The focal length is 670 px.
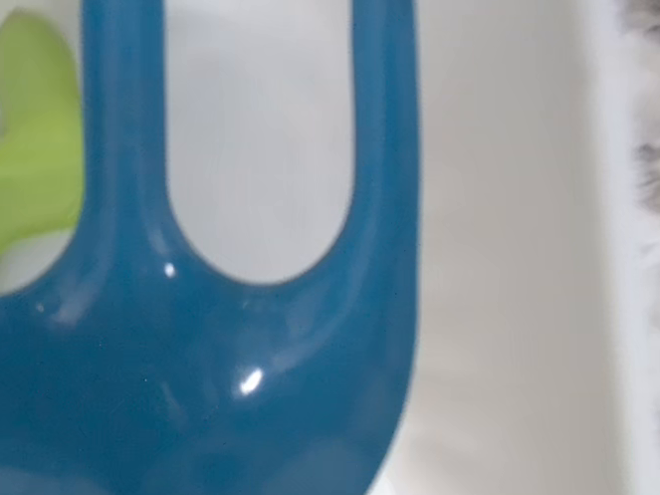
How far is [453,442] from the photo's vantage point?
171 millimetres

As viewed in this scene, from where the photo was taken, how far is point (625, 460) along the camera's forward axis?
0.186 meters

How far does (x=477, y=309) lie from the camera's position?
17.2cm

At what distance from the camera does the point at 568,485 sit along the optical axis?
0.595 feet

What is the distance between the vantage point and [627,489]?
7.35 inches

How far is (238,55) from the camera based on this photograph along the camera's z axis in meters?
0.151

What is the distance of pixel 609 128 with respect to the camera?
0.182 meters

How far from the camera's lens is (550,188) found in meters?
0.178
